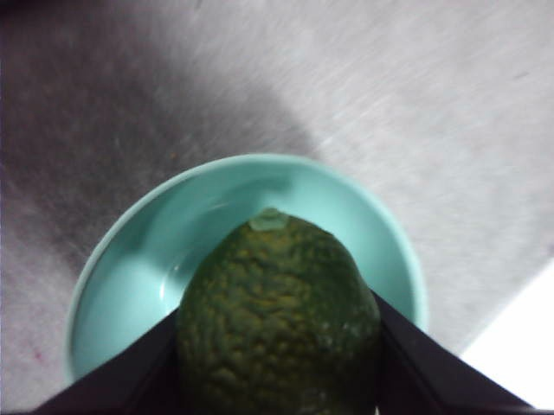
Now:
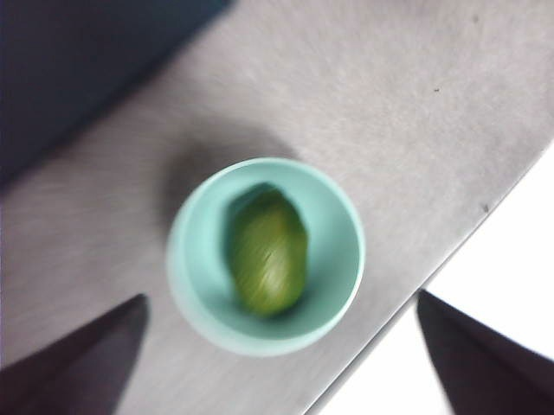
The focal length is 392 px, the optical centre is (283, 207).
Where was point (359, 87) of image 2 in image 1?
[420, 53]
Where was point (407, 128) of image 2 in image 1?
[477, 124]
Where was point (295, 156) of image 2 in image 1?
[313, 149]
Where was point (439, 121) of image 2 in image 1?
[519, 120]
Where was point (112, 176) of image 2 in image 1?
out of view
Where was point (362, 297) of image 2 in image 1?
hidden
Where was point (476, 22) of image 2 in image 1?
out of view
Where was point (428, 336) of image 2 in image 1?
on the gripper
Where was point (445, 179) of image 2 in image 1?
[515, 204]
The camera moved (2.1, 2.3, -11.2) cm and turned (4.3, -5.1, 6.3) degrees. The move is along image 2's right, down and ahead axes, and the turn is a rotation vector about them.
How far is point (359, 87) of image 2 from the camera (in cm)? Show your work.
Match in image 1: (420, 53)
Lens distortion: small
Corrected for the turn = (420, 53) rotated by (-4.3, 5.1, -6.3) degrees = (439, 66)
Shift in x = 439 − 359 = 80 px
Pixels from centre = 439 − 283 = 156 px
Depth = (focal length × move right − pixels from centre × move ahead) ÷ shift = (392 × 2.1 − 156 × (-11.2)) ÷ 80 = (823.2 − (-1747.2)) ÷ 80 = 2570.4 ÷ 80 = 32.1 cm
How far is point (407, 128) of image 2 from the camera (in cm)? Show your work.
Match in image 1: (477, 124)
Lens distortion: small
Corrected for the turn = (477, 124) rotated by (-4.3, 5.1, -6.3) degrees = (510, 128)
Shift in x = 510 − 407 = 103 px
Pixels from centre = 510 − 283 = 227 px
Depth = (focal length × move right − pixels from centre × move ahead) ÷ shift = (392 × 2.1 − 227 × (-11.2)) ÷ 103 = (823.2 − (-2542.4)) ÷ 103 = 3365.6 ÷ 103 = 32.7 cm
